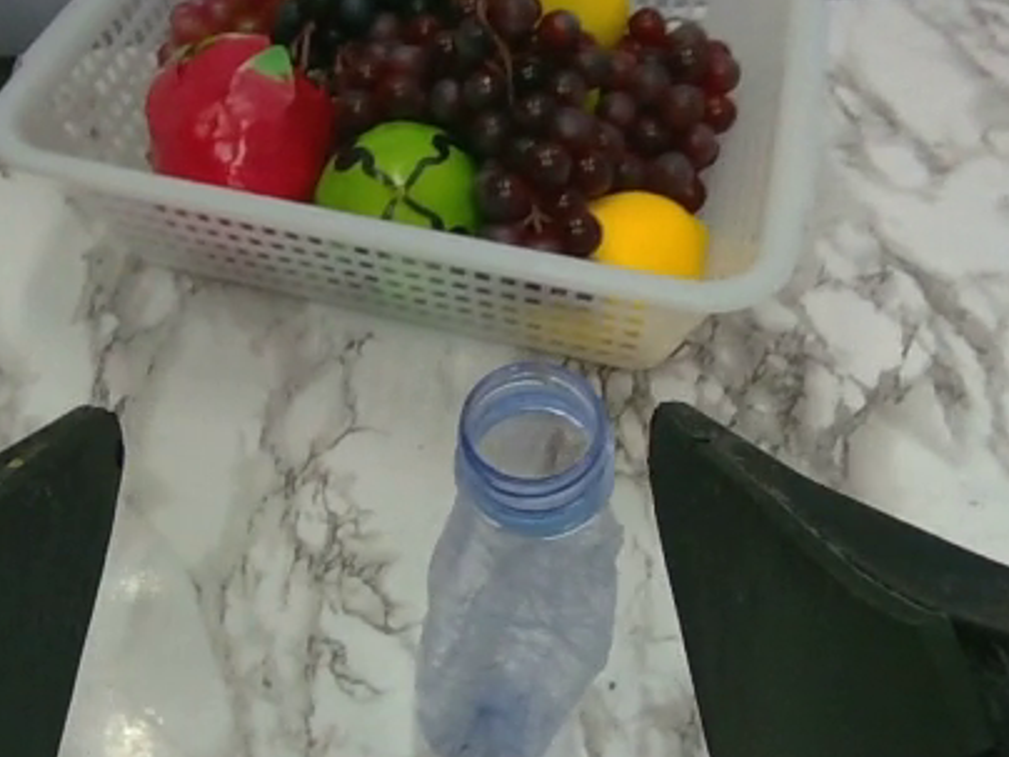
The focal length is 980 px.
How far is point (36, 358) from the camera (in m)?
0.478
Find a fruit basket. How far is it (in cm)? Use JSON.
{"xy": [68, 118], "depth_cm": 46.8}
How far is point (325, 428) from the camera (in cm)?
44.8
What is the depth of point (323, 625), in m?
0.391
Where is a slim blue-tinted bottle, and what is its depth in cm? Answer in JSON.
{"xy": [518, 633], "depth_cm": 25.5}
